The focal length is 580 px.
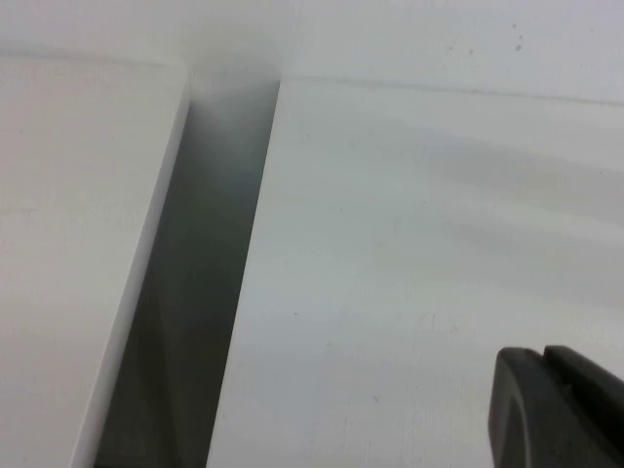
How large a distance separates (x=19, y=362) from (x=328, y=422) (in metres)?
0.151

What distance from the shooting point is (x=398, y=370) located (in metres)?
0.298

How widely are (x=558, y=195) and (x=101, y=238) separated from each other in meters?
0.316

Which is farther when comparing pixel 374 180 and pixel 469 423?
pixel 374 180

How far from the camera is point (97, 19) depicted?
20.37 inches

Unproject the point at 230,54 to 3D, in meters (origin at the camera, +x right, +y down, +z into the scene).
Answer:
(-0.074, -0.163, 0.523)

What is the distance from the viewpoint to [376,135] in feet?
1.571

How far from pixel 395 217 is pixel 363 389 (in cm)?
14.3

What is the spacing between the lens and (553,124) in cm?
51.1

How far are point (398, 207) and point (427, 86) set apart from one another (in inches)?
7.32

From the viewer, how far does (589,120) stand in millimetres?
519

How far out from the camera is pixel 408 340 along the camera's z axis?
0.313 m

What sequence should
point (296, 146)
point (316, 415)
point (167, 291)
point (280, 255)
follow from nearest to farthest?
point (316, 415) < point (280, 255) < point (296, 146) < point (167, 291)

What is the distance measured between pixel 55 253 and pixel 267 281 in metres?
0.124

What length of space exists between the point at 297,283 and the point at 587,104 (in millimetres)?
358

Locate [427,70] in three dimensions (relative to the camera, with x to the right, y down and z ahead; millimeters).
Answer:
(102, -148, 525)

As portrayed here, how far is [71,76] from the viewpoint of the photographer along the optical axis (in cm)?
50.9

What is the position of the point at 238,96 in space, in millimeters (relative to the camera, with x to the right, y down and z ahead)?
(-70, -132, 548)

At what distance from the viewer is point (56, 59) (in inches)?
20.95

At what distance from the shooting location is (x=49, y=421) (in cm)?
26.1

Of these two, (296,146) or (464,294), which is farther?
(296,146)

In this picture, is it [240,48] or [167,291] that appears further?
[167,291]

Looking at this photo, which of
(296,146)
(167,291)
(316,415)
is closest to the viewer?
(316,415)
